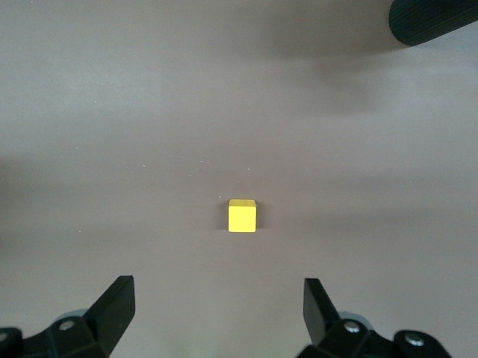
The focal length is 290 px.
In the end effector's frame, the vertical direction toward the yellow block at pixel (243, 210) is down.
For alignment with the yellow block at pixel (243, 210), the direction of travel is right.
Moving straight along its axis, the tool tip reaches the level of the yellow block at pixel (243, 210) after 14.0 inches.
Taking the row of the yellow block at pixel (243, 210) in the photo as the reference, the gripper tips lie below it.
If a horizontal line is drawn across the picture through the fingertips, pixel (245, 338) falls below it.
